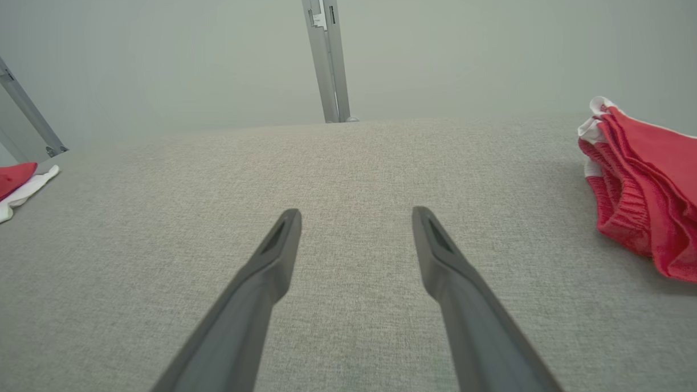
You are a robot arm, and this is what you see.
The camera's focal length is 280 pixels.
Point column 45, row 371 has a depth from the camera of one hundred seventy-eight millimetres.
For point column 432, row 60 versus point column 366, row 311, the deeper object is point column 432, row 60.
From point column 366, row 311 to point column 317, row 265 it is fifty-one millimetres.
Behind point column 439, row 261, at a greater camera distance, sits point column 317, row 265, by one hundred thirty-one millimetres.
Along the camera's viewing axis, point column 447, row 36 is six hundred twenty-five millimetres out.
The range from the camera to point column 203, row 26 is six hundred sixty-nine millimetres.
